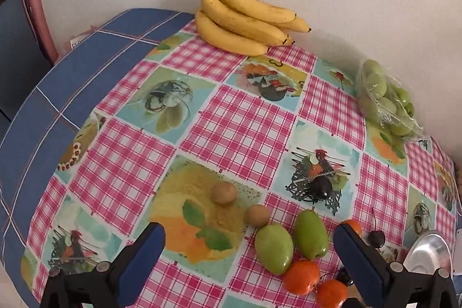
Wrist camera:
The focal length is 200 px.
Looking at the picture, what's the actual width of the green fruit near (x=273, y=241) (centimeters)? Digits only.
3.8

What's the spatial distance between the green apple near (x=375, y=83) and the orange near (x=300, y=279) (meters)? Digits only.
0.324

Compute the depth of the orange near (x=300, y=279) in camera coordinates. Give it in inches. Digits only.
6.8

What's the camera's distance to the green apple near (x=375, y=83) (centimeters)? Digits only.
27.1

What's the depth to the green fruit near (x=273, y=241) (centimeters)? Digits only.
18.3

